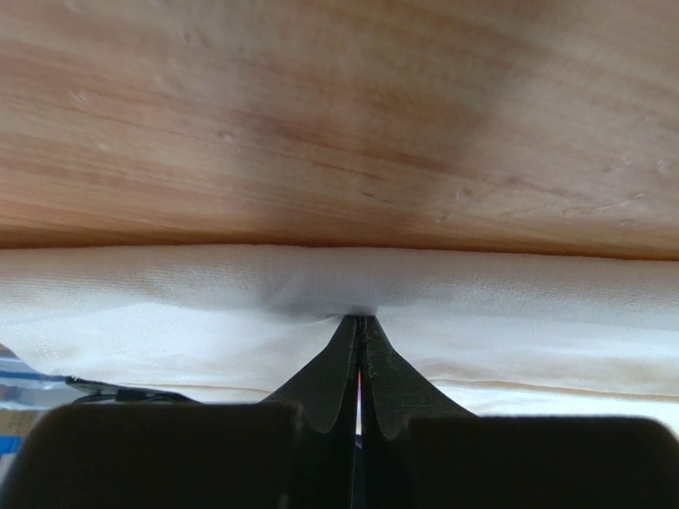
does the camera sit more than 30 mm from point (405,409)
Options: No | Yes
Yes
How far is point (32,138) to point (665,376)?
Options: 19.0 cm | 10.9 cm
19.0 cm
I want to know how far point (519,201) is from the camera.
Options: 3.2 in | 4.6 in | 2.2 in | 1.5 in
3.2 in
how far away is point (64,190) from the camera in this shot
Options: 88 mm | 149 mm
88 mm
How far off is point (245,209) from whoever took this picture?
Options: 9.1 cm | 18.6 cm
9.1 cm
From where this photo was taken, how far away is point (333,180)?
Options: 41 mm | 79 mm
79 mm
